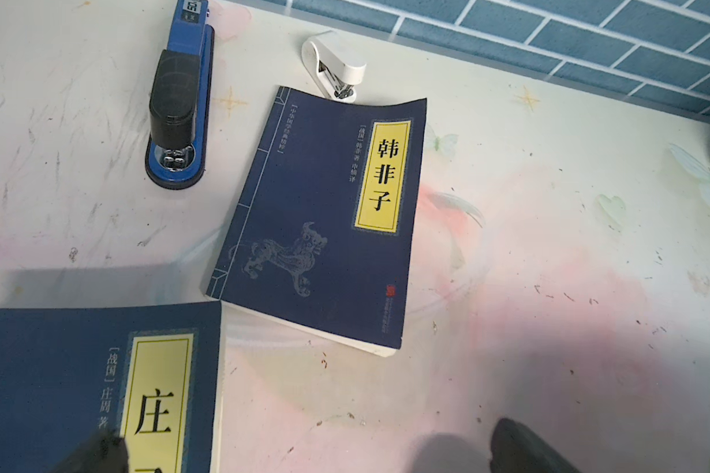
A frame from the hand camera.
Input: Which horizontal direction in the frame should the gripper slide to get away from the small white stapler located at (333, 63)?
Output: Left.
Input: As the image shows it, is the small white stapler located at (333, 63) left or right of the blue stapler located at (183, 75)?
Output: Right.
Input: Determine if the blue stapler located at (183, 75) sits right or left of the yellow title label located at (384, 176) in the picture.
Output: Left.
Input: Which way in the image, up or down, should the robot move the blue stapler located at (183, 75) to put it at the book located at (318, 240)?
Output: Down.
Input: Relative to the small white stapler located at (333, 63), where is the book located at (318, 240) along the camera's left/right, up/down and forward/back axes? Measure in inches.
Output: Left: 0.6 in / down: 5.4 in / back: 1.9 in.
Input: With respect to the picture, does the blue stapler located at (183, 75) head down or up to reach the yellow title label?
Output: Down.
